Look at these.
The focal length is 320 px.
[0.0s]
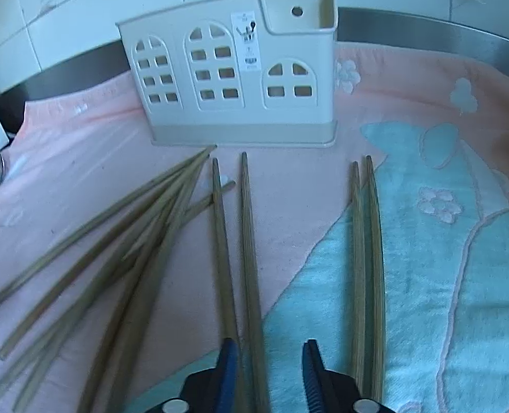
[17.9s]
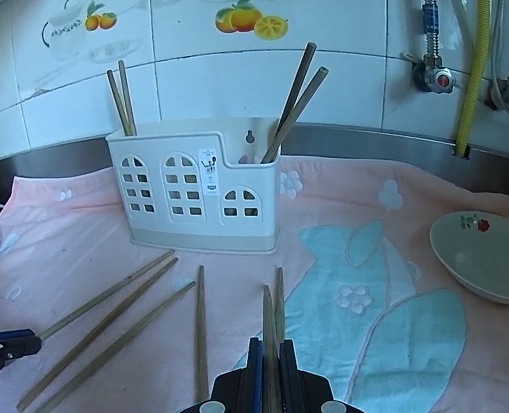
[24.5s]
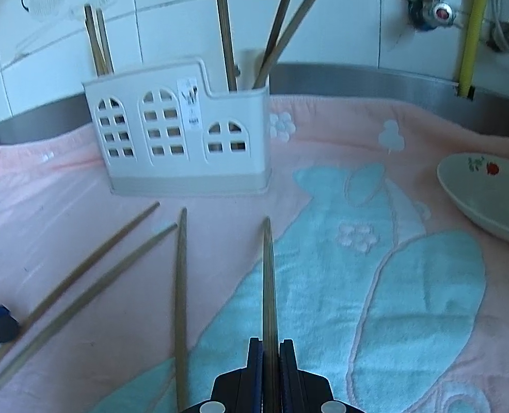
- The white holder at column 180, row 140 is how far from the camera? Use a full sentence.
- The white holder at column 180, row 140 lies at roughly 30.5cm from the camera.
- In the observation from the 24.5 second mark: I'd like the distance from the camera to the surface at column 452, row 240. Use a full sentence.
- The photo places the surface at column 452, row 240 at a depth of 24.4cm.
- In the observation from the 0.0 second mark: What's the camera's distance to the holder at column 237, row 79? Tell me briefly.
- The depth of the holder at column 237, row 79 is 25.3cm.
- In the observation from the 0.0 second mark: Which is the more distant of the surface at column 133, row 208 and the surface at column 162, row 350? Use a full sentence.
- When the surface at column 133, row 208 and the surface at column 162, row 350 are compared by camera distance, the farther is the surface at column 133, row 208.
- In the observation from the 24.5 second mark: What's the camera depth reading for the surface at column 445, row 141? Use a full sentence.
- The surface at column 445, row 141 has a depth from the camera of 35.3cm.
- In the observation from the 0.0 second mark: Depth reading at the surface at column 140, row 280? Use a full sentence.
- Relative to the camera, the surface at column 140, row 280 sits at a depth of 18.3cm.
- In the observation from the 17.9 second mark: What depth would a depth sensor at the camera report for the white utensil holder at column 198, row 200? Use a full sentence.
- The distance from the camera to the white utensil holder at column 198, row 200 is 33.9cm.
